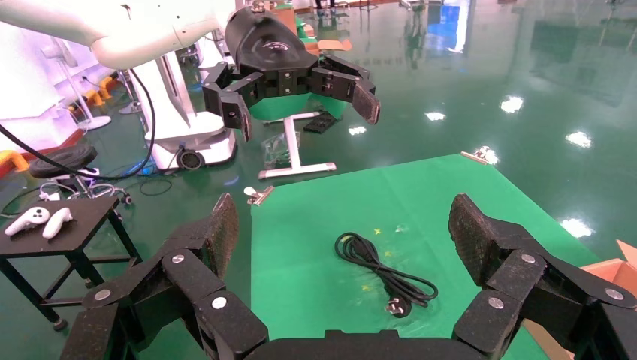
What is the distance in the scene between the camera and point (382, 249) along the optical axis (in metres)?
0.617

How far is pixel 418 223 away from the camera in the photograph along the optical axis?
2.196ft

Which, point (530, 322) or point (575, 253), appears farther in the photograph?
point (575, 253)

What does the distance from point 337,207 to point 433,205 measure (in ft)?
0.686

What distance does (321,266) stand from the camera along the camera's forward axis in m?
0.596

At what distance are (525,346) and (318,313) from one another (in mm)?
295

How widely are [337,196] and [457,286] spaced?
329 mm

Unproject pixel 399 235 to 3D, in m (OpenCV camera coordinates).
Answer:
(0.154, 0.103, 0.644)

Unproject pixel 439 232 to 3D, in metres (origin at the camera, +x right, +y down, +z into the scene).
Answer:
(0.234, 0.095, 0.643)

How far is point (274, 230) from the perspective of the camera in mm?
688

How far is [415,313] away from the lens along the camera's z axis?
0.502 meters

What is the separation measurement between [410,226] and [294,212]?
251 mm

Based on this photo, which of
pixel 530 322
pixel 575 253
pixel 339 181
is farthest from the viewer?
pixel 339 181

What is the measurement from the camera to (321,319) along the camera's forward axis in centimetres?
50.7

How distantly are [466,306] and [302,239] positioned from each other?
313 mm

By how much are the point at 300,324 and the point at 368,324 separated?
0.343 ft

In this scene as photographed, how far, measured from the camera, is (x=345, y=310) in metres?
0.516

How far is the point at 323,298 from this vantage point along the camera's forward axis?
537mm

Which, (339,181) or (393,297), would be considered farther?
(339,181)

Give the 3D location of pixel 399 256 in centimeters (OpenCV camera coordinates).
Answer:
(14.4, 13.4, 60.0)

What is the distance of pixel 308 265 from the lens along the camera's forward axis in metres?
0.600

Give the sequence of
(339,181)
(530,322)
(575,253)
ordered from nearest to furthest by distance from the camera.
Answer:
(530,322), (575,253), (339,181)
